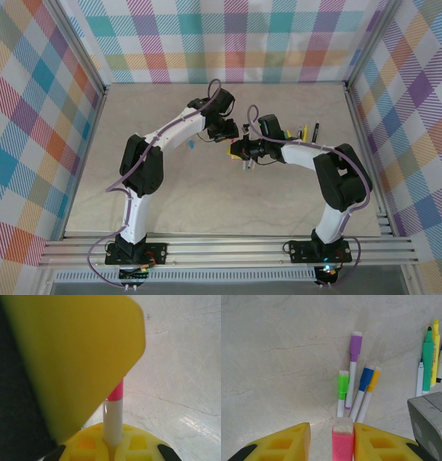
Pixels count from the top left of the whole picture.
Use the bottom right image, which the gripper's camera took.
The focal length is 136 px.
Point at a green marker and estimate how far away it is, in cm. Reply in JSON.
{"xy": [427, 360], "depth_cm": 24.7}
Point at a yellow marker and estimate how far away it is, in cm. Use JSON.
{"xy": [435, 350], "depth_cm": 24.5}
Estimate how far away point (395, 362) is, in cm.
23.1
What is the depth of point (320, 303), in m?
0.163
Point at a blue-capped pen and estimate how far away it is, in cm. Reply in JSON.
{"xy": [361, 393], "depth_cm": 20.6}
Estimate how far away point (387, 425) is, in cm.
25.9
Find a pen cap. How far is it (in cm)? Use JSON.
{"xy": [342, 440], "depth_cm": 8.0}
